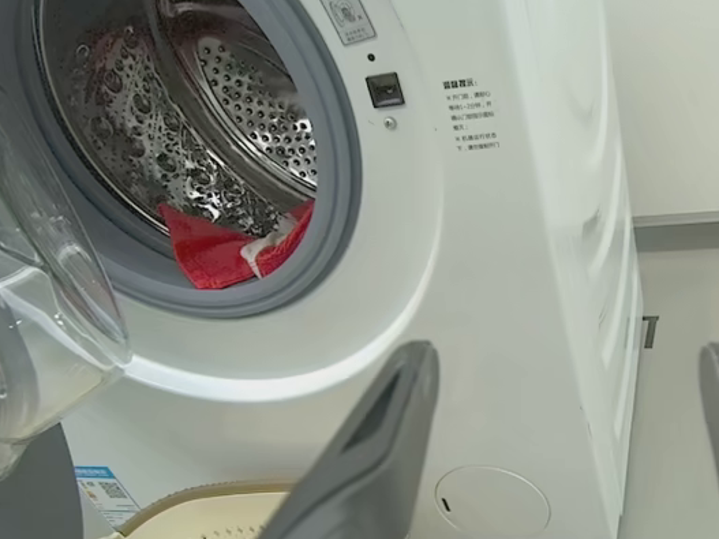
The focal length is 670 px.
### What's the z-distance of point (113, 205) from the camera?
About 70.9 cm

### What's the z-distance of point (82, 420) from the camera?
About 74.5 cm

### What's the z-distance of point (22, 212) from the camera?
About 43.5 cm

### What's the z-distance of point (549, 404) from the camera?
About 53.3 cm

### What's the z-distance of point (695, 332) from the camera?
About 88.7 cm

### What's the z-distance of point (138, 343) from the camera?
About 68.8 cm

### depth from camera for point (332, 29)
About 47.1 cm

